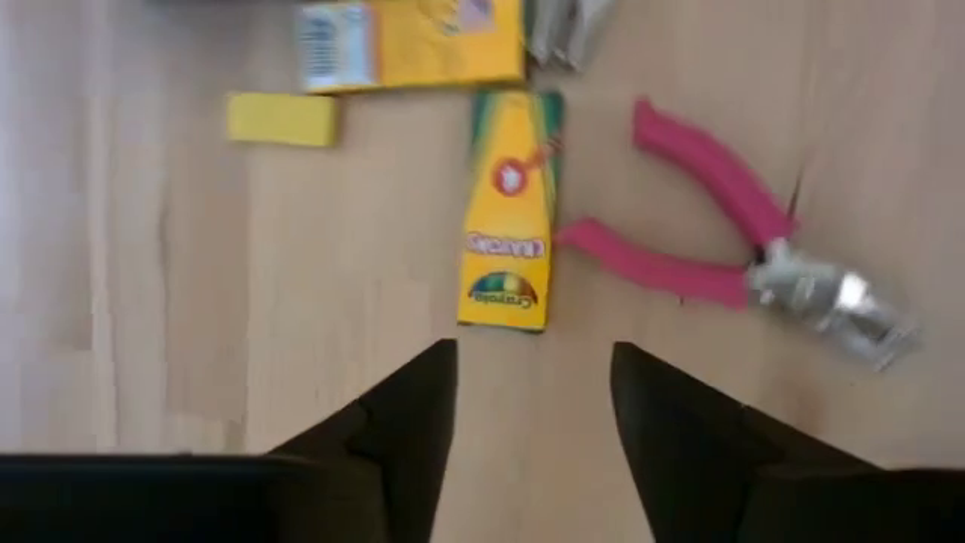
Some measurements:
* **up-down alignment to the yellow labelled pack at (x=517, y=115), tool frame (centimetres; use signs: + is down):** -5
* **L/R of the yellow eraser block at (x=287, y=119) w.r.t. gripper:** left
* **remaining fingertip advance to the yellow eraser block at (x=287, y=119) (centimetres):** 13
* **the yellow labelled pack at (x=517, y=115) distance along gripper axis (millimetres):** 110
